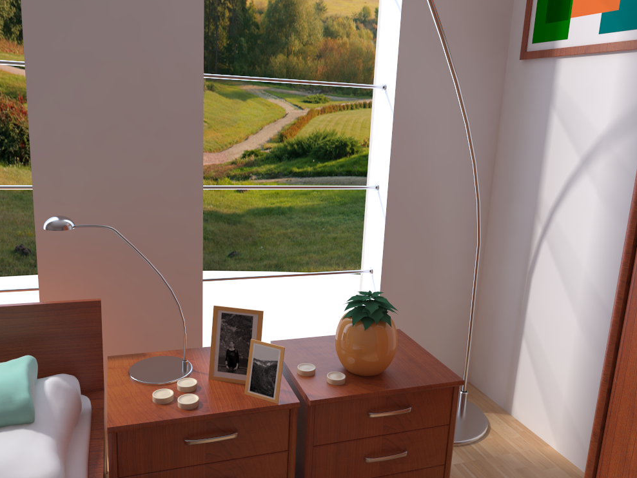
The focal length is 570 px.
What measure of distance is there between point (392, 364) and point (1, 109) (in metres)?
3.05

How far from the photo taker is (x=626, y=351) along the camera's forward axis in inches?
45.6

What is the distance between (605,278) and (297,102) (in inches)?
99.6

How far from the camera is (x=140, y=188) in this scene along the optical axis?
72.2 inches

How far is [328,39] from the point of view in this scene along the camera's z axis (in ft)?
12.3

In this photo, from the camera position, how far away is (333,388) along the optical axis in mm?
1465

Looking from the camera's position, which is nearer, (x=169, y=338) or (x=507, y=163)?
(x=169, y=338)

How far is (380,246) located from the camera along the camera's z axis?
7.24ft

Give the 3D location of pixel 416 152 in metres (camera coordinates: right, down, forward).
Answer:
(0.37, -0.32, 2.14)

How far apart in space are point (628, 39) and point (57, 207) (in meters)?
1.78

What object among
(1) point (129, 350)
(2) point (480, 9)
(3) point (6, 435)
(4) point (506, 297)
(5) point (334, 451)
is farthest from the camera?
(4) point (506, 297)

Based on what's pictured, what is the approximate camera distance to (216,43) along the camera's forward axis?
146 inches

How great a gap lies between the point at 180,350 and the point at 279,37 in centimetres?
267

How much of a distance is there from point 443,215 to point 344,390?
1.01 metres

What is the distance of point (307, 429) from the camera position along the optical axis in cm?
143

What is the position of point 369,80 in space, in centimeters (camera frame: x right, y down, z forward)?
(34, -106, 383)

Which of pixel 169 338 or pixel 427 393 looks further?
pixel 169 338

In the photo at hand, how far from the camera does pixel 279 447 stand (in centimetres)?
142

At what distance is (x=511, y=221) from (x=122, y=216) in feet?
4.62

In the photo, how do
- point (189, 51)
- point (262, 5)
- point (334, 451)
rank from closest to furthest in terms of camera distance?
point (334, 451) < point (189, 51) < point (262, 5)

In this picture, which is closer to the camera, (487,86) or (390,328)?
(390,328)

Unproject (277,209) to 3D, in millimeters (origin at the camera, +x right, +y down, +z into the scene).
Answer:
(-286, -207, 3996)

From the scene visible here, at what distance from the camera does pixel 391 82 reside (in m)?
2.08
